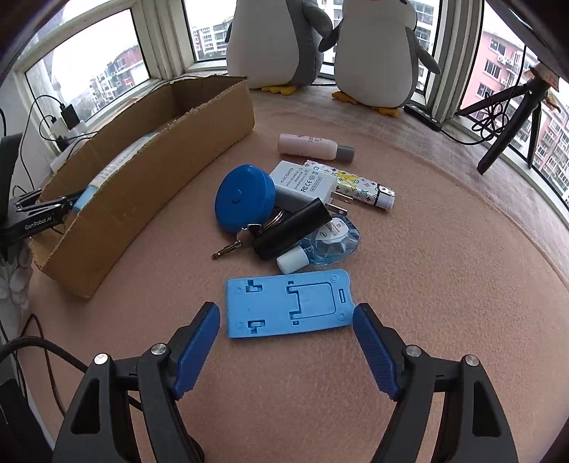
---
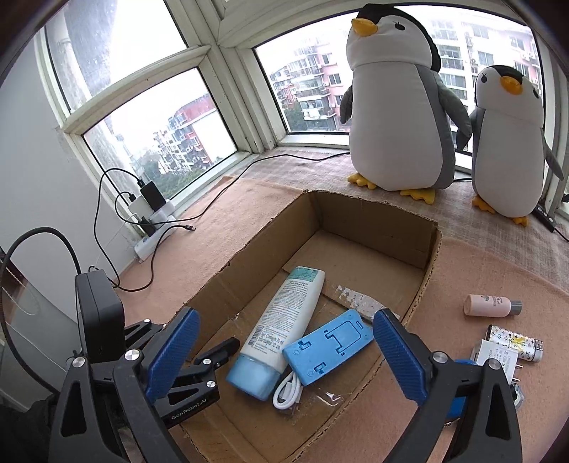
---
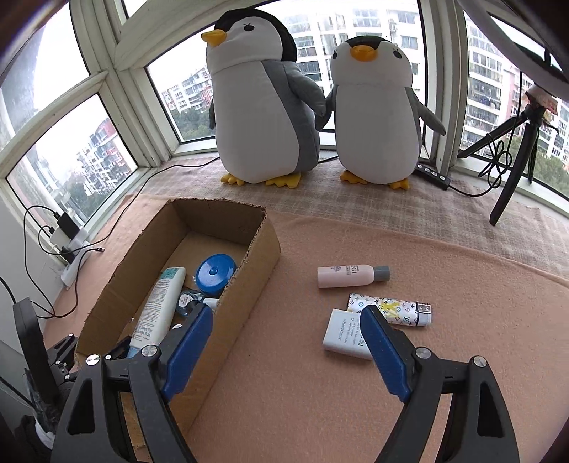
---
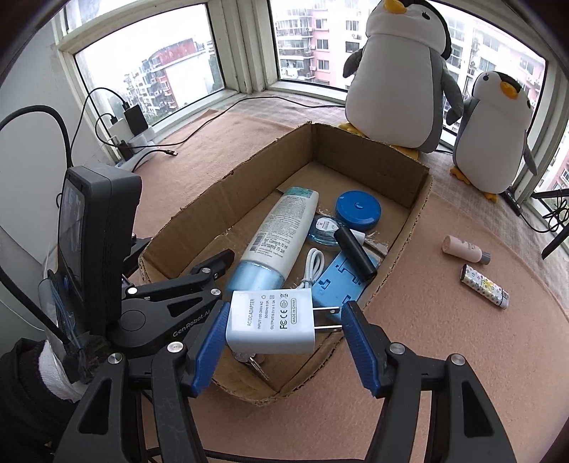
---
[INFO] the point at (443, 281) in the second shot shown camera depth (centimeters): 18.6
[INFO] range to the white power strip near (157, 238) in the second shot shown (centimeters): 43.3
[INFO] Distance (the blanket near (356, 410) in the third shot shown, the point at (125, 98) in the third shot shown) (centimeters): 77.6
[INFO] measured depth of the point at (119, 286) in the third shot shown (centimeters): 21.6
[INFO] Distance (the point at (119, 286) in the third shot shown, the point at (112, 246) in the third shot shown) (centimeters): 22.8
